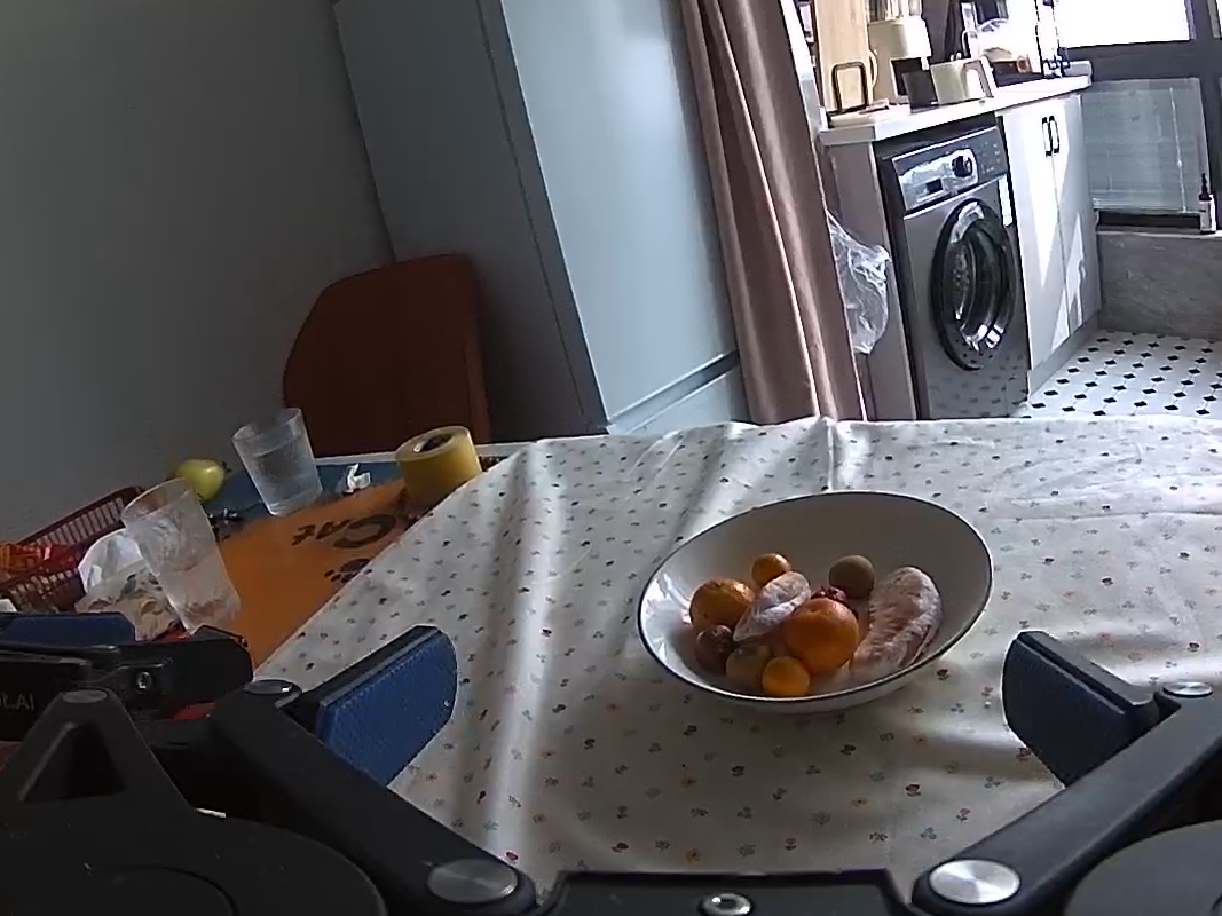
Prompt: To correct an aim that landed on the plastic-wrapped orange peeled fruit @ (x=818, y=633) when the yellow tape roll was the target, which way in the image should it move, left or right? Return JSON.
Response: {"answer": "left"}

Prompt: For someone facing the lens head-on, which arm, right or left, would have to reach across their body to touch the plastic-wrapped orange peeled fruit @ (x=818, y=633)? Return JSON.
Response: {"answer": "right"}

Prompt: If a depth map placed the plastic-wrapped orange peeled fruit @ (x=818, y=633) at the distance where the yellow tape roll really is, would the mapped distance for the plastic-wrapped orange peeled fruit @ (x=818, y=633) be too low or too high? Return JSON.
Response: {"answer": "too high"}

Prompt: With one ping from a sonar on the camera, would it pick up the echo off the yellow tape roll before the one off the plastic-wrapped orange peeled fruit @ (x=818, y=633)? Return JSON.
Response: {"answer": "no"}

